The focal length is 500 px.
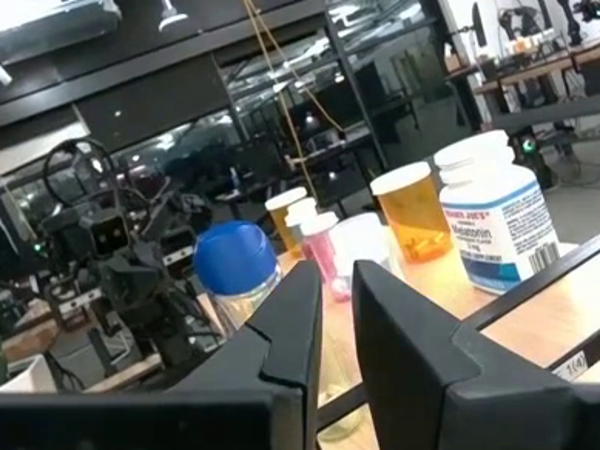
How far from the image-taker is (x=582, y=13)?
11.581 ft

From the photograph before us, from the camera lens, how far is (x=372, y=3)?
203.44 inches

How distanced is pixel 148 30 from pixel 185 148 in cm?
121.1

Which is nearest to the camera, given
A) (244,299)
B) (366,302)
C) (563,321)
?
(366,302)

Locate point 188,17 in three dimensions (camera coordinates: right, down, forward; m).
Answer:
(-1.112, -2.080, 4.940)

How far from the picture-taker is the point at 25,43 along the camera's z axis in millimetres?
4335

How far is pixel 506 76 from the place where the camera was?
12.689ft

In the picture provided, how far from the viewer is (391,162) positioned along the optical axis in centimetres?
532.8

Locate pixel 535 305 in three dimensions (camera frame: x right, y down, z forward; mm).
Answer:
(114, 39, 244)

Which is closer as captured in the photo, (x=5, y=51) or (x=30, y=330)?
(x=30, y=330)

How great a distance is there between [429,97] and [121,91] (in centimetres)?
315.8

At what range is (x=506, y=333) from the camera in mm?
232

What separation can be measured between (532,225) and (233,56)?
5131 mm

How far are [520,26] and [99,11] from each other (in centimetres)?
366.2

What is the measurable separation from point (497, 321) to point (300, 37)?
524.8 centimetres

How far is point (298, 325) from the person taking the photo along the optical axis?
0.08 m

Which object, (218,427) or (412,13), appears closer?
(218,427)

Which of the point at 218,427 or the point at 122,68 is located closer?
the point at 218,427

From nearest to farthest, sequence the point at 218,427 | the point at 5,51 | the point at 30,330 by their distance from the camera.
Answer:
the point at 218,427
the point at 30,330
the point at 5,51

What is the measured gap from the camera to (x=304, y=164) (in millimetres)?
5221

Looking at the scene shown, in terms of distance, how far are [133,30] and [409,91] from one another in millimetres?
2867

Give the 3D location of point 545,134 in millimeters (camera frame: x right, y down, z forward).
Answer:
(1902, -701, 3856)

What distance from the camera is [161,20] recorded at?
4.85 meters
